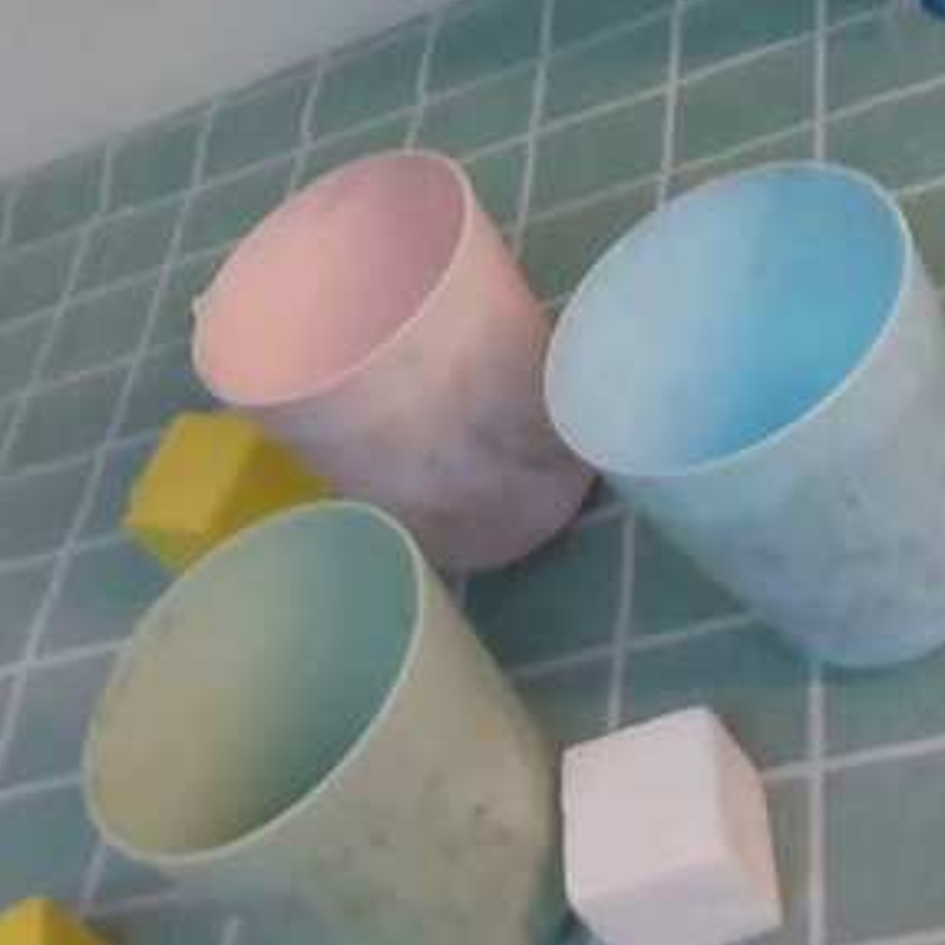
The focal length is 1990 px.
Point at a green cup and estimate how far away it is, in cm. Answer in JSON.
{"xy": [335, 834], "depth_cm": 36.7}
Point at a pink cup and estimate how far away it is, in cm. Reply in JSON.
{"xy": [408, 404], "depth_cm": 45.7}
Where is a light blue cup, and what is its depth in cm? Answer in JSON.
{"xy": [751, 371], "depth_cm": 43.3}
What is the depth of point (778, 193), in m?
0.42
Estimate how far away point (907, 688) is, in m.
0.40
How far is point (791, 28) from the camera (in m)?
0.57
